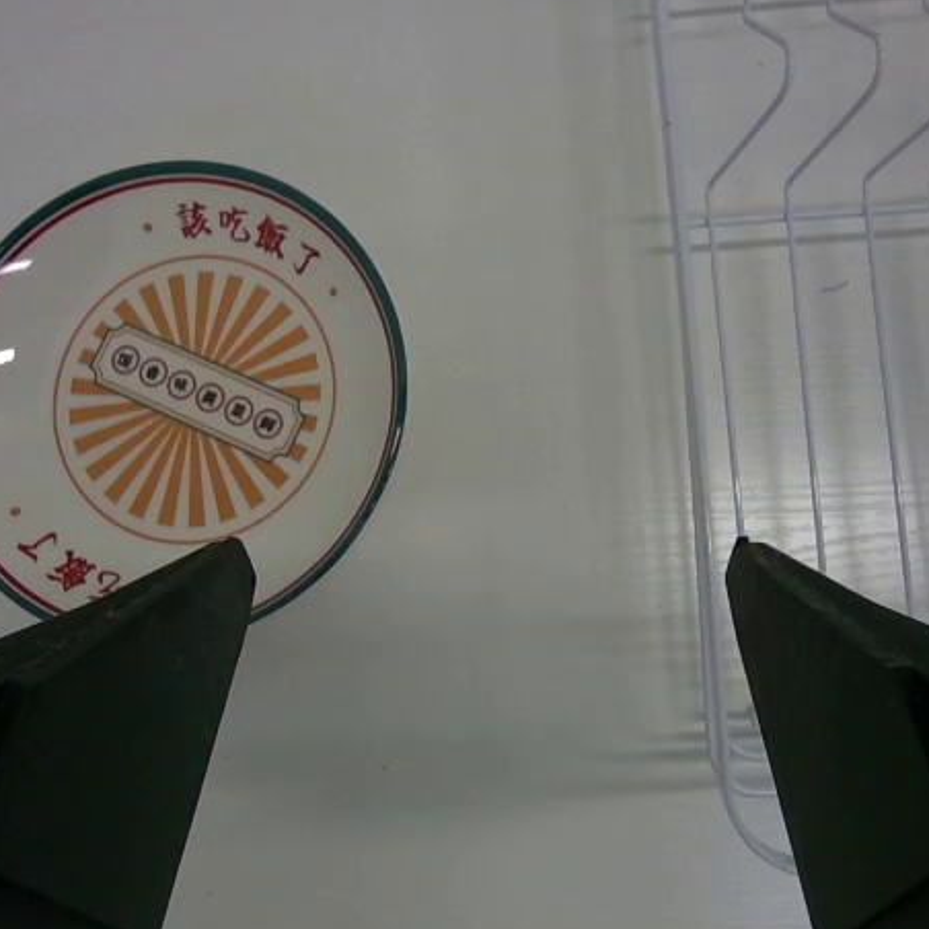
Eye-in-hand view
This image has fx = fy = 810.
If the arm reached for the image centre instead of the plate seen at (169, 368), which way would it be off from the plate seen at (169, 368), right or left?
Right
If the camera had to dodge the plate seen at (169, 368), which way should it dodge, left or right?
Right
